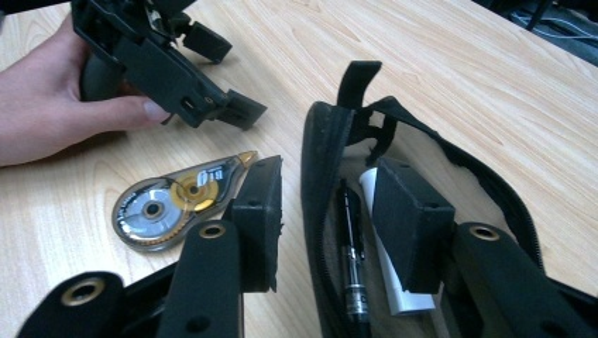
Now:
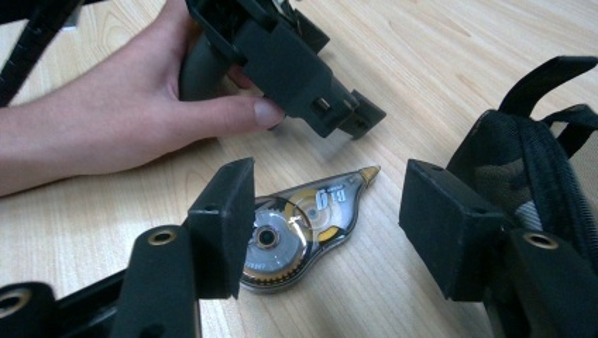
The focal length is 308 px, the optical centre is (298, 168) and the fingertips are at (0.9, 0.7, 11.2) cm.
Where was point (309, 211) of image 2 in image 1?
[191, 188]
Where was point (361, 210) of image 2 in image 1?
[235, 185]
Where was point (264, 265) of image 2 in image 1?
[149, 230]
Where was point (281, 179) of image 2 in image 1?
[177, 164]
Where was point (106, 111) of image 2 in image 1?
[8, 111]
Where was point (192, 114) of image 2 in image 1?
[88, 112]
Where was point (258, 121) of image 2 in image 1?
[149, 117]
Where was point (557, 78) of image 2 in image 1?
[363, 76]
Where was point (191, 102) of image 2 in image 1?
[89, 102]
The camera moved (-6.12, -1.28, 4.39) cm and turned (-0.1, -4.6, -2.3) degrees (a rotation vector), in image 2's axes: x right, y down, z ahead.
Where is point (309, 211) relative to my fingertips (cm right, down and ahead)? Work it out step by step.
Same point in image 1: (191, 188)
Lens distortion: small
Without the rotation = (191, 188) rotated by (0.1, 4.6, 2.3) degrees = (217, 183)
Disparity in x = 217 - 309 = -92 px
Pixels from centre = 217 - 298 = -81 px
Depth = (focal length · move right - pixels from centre · move ahead) / disparity = (308 · (-6.12) - (-81) · 4.39) / (-92) = (-1884.96 - (-355.59)) / (-92) = -1529.37 / (-92) = 16.6 cm
Right of the camera = (x - centre x) · depth / focal length = (309 - 298) · 16.6 / 308 = 0.6 cm
Down from the camera = (y - centre y) · depth / focal length = (211 - 168) · 16.6 / 308 = 2.3 cm
From the fingertips = (right, down, depth) - fingertips = (0.6, 2.3, 16.6) - (0.9, 0.7, 11.2) = (-0.3, 1.6, 5.4) cm
Would closing now pinch that exact spot? no
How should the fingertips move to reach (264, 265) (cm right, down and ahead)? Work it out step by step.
Same point in image 1: (149, 230)
Lens distortion: small
Without the rotation = (149, 230) rotated by (0.1, 4.6, 2.3) degrees = (176, 222)
Disparity in x = 176 - 264 = -88 px
Pixels from centre = 176 - 298 = -122 px
Depth = (focal length · move right - pixels from centre · move ahead) / disparity = (308 · (-6.12) - (-122) · 4.39) / (-88) = (-1884.96 - (-535.58)) / (-88) = -1349.38 / (-88) = 15.3 cm
Right of the camera = (x - centre x) · depth / focal length = (264 - 298) · 15.3 / 308 = -1.7 cm
Down from the camera = (y - centre y) · depth / focal length = (265 - 168) · 15.3 / 308 = 4.8 cm
From the fingertips = (right, down, depth) - fingertips = (-1.7, 4.8, 15.3) - (0.9, 0.7, 11.2) = (-2.6, 4.1, 4.1) cm
Would closing now pinch that exact spot? no
